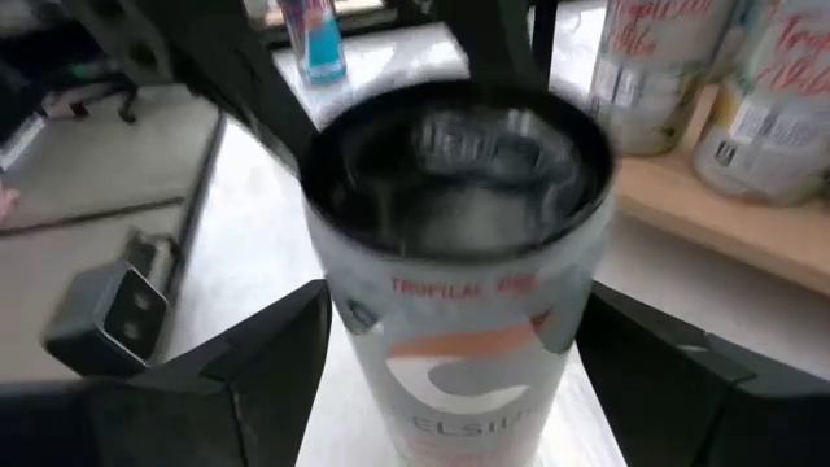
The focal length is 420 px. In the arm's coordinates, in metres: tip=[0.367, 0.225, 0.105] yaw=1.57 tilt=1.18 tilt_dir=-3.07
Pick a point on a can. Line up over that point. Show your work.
Can: pixel (462, 260)
Going straight down, the gripper lands at: (479, 444)
Offset right in the picture ≈ 0.004 m
Offset up in the picture ≈ -0.025 m, after correcting for the viewing angle (in raw pixels, the point is above the landing spot)
Picture right, in the arm's axes = (cos(yaw), sin(yaw)) = (cos(1.57), sin(1.57)) = (0.001, 1.000)
Picture up, in the arm's axes = (-sin(yaw), cos(yaw)) = (-1.000, 0.001)
Move = offset right × picture right + offset up × picture up = 0.004 × (0.001, 1.000) + (-0.025) × (-1.000, 0.001) = (0.025, 0.004) m
Goal = tip + move = (0.367, 0.225) + (0.025, 0.004) = (0.392, 0.229) m
Length of the move = √(0.025² + 0.004²) = 0.025 m
Already lined up (within 0.02 m)? 0.025 ≥ 0.02, so no
